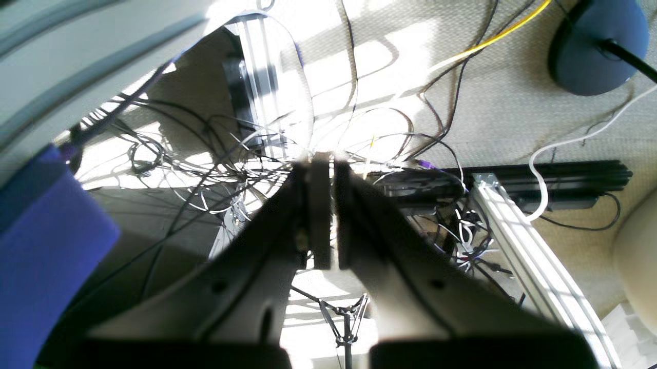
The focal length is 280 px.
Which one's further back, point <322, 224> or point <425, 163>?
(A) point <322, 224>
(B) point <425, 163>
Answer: (B) point <425, 163>
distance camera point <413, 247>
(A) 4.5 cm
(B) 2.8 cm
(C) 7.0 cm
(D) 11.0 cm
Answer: (C) 7.0 cm
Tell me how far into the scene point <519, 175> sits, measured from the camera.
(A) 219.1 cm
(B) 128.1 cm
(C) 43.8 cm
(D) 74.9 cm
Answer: (D) 74.9 cm
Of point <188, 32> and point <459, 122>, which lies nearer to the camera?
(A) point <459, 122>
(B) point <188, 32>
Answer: (B) point <188, 32>
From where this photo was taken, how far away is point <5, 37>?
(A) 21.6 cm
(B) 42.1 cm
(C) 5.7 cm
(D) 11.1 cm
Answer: (D) 11.1 cm
